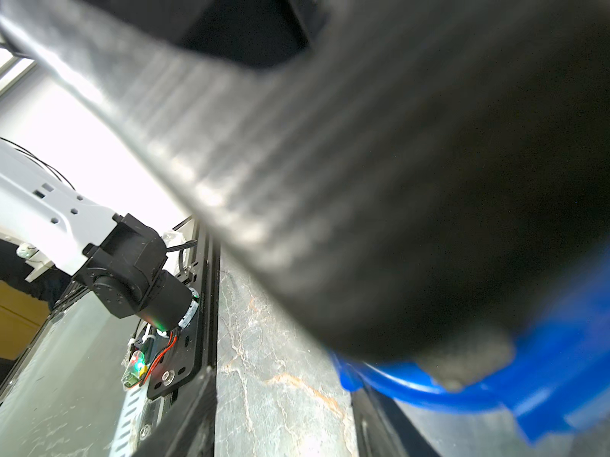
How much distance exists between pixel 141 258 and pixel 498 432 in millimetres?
337

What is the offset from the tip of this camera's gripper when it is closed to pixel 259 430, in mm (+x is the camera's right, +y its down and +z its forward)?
(-33, 109, 120)

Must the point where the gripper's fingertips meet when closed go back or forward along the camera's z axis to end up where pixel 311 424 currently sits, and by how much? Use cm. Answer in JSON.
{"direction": "forward", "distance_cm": 10.6}

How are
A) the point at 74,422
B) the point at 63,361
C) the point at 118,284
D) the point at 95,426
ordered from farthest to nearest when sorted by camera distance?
the point at 63,361 > the point at 74,422 > the point at 95,426 > the point at 118,284

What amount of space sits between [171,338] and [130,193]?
39.2 centimetres

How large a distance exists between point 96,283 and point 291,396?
23.1cm

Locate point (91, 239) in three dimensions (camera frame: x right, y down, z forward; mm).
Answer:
(-229, 11, 256)

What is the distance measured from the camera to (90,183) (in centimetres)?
52.7

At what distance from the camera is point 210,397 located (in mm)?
78

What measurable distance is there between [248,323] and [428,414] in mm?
194

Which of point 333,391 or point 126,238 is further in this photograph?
point 126,238

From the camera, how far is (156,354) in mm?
317

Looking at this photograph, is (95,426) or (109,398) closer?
(95,426)

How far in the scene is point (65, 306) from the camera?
2.157 ft

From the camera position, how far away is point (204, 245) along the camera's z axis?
0.470 m

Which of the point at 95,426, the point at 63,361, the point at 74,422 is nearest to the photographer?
the point at 95,426

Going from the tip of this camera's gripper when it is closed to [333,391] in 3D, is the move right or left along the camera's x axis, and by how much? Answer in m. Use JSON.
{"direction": "right", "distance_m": 0.029}

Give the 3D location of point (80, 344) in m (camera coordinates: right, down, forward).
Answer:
(-0.430, 0.207, 0.456)

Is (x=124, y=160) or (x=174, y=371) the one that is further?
(x=124, y=160)

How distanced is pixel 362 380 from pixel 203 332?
0.956 feet

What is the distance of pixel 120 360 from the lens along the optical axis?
1.188 ft

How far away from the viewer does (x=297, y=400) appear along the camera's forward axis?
0.216m

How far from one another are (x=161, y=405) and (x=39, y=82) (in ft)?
1.807

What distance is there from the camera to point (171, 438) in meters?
0.058

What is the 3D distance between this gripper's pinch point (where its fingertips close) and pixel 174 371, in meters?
0.263

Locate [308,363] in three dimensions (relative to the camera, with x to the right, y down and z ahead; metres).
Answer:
(0.002, 0.114, 0.234)

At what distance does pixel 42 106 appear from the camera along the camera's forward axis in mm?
437
